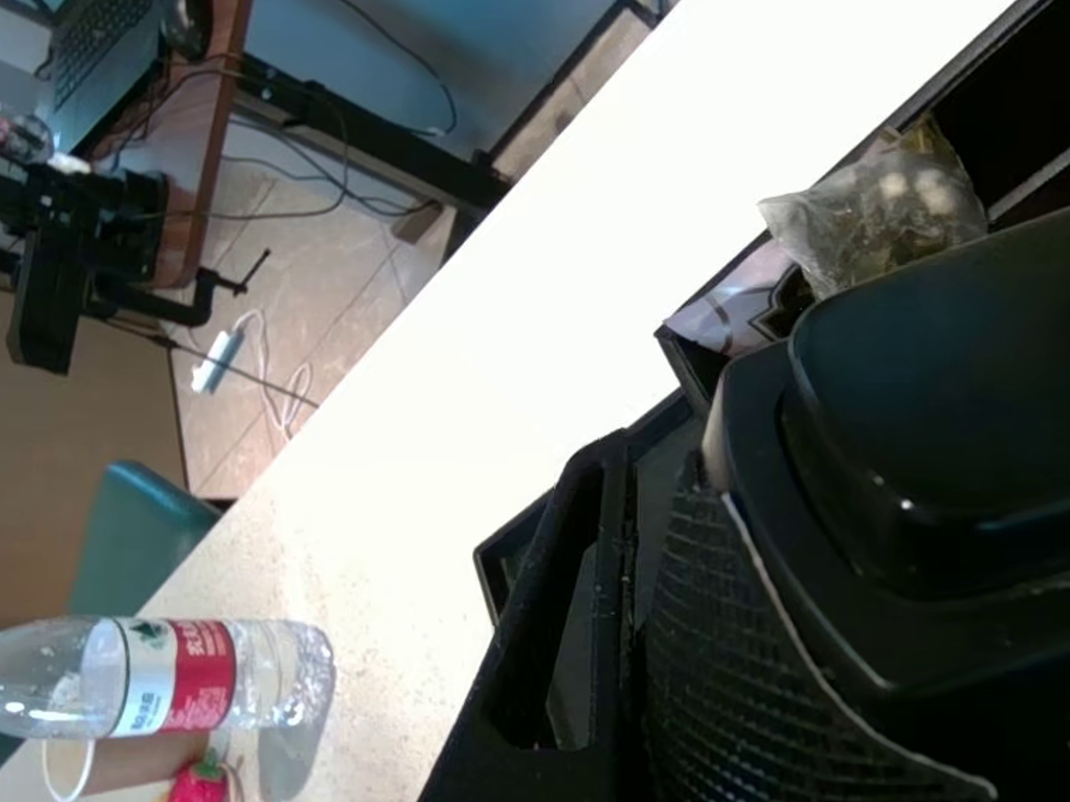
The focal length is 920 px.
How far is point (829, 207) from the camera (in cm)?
24.0
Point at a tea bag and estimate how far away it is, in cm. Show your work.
Position in the image: (877, 213)
Edge pixels: (788, 256), (967, 175)
Apparent size = √((967 − 788)² + (256 − 175)²) = 196 px
Actual size ≈ 4.9 cm
Distance = focal length × actual size / apparent size = 920 × 4.9 / 196 = 23.0 cm
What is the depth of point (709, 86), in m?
0.43
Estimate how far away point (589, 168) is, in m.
0.48
